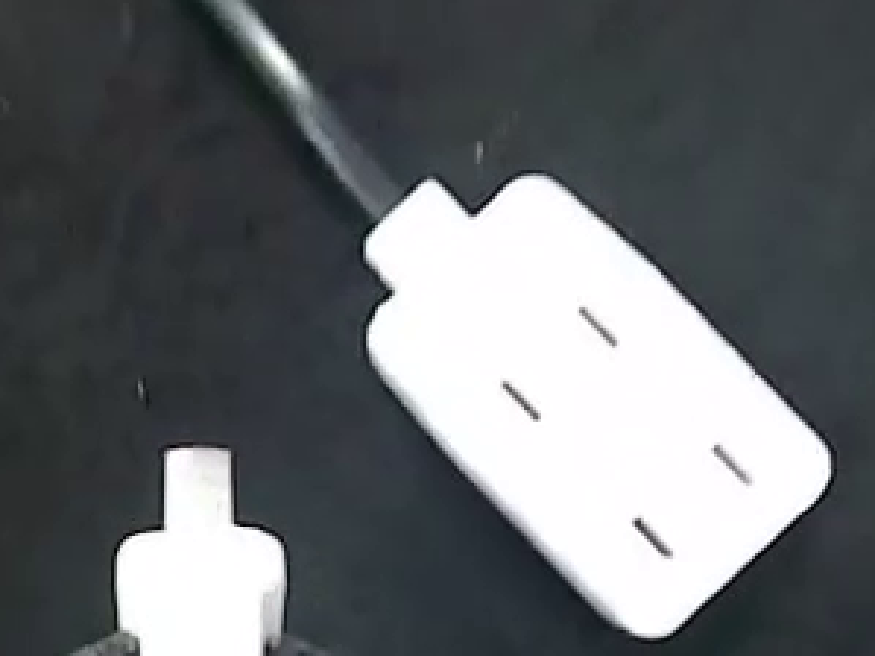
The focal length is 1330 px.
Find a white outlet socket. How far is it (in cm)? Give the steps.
Pixel: (592, 429)
Opposite edges: (401, 205), (746, 563)
Size in the image = √((746 - 401)² + (563 - 205)²) = 497 px
Actual size ≈ 5.5 cm
Depth = focal length · actual size / size in the image = 1330 · 5.5 / 497 = 14.7 cm
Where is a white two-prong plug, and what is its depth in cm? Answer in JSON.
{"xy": [197, 587], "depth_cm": 12.7}
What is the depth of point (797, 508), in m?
0.144
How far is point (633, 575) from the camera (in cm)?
14.5
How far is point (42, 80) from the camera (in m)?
0.170
